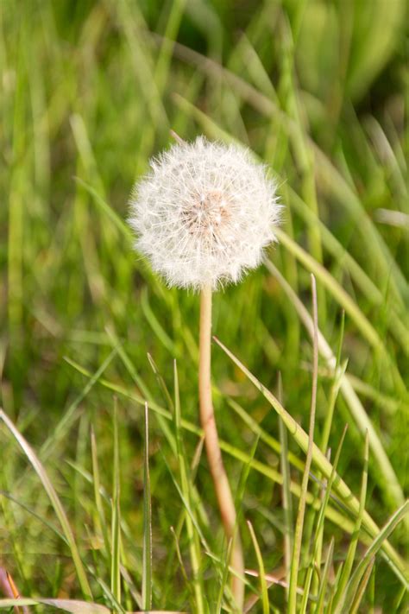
**Question:** Which one is deeper in the image, the yellow-green grass blade at x=225, y=447 or the point at x=19, y=400?
**Answer:** the point at x=19, y=400

**Question:** Which one is deeper in the image, the point at x=184, y=344 or the grass blade at x=350, y=399?
**Answer:** the point at x=184, y=344

**Question:** Which one is deeper in the image, the point at x=15, y=215 or the point at x=158, y=505?
**Answer:** the point at x=15, y=215

**Question:** How far is the grass blade at x=350, y=399 from the yellow-green grass blade at x=225, y=447? Use centimeters.
**Answer:** 4 centimetres

**Question:** What's the spatial distance between the point at x=158, y=505 and the point at x=19, y=400? Use centimeters.
**Answer:** 8 centimetres

**Question:** The point at x=15, y=215 from the point at x=184, y=344, distance? Use centimeters.
**Answer:** 10 centimetres

